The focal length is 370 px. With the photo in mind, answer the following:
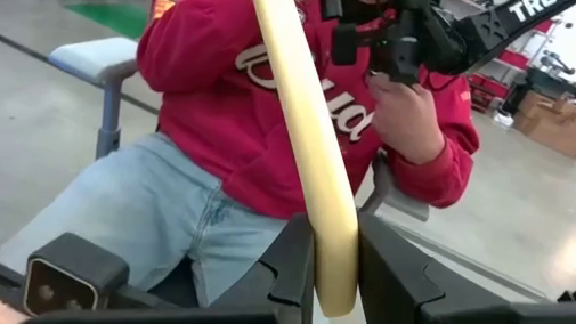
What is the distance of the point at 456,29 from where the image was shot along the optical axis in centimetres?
39.1

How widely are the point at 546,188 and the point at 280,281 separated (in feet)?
14.219

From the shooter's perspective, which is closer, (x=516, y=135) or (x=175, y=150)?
(x=175, y=150)

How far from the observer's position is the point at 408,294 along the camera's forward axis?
63 millimetres

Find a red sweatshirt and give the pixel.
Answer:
[235,78]

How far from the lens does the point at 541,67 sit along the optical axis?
192.88 inches

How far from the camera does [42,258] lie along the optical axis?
20.0cm

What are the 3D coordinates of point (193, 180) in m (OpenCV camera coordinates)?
(-0.162, 0.032, 0.636)

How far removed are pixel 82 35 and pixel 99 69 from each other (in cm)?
250.5

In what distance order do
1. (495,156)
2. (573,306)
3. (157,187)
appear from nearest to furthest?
(573,306) → (157,187) → (495,156)

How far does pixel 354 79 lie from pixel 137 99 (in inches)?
73.60

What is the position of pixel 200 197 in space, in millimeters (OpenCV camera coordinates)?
(-147, 60, 623)

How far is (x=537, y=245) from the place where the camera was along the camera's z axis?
2493 millimetres

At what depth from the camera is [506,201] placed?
2.969 metres

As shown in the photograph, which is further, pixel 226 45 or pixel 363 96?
pixel 363 96

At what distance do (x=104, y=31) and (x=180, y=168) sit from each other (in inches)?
111.04

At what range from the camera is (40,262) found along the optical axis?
20.0 cm

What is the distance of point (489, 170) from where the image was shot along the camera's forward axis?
3460mm

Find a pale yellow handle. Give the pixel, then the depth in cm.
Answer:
(298, 112), 9.3 cm
